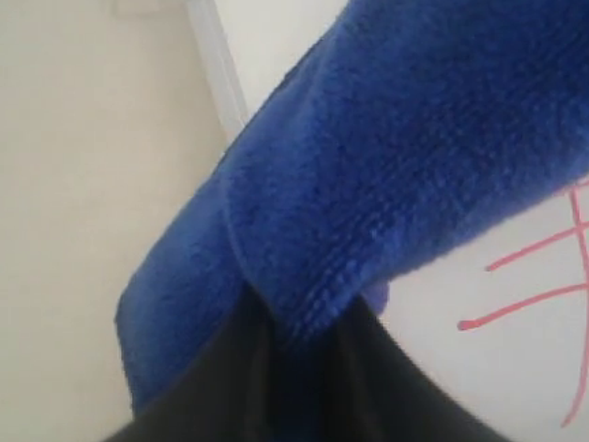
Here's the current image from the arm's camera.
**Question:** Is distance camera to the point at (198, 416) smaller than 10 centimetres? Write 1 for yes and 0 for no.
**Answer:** 1

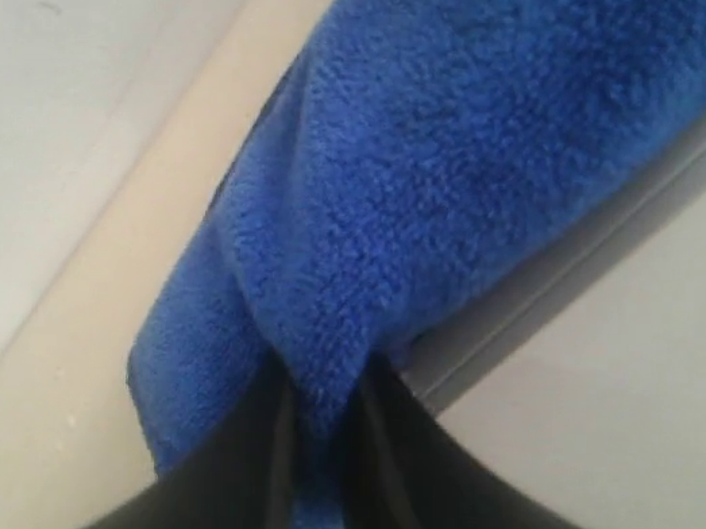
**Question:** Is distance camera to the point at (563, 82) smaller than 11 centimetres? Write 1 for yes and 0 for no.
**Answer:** 1

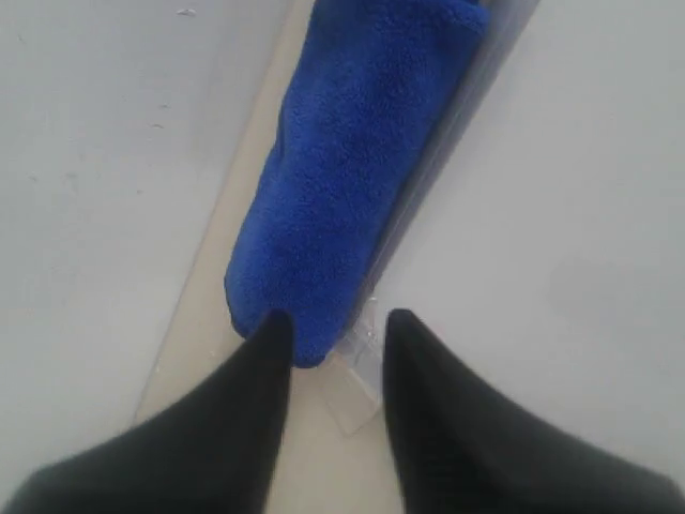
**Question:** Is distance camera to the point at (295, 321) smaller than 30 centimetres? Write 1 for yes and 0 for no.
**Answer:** 1

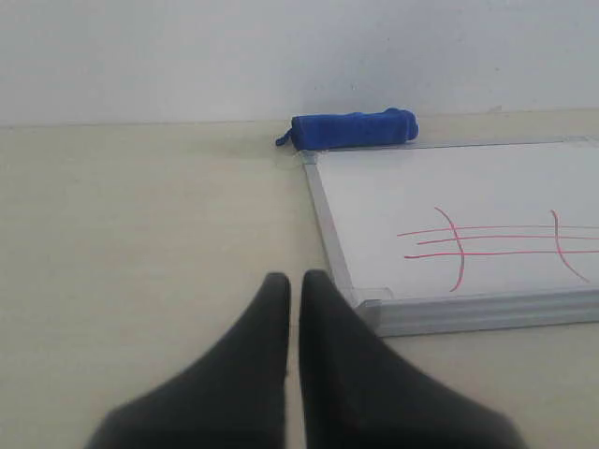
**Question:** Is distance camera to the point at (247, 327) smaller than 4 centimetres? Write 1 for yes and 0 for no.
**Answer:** 0

